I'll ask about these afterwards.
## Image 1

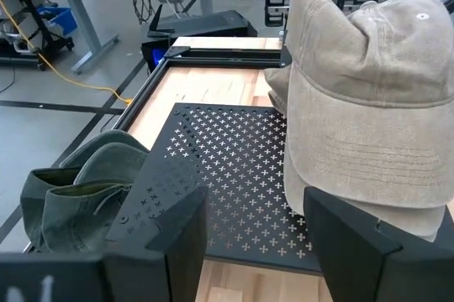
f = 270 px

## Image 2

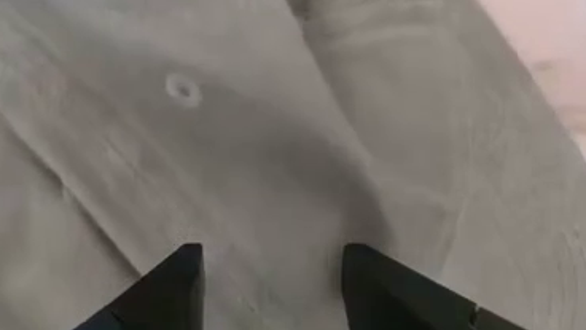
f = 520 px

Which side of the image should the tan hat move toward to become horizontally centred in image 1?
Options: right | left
left
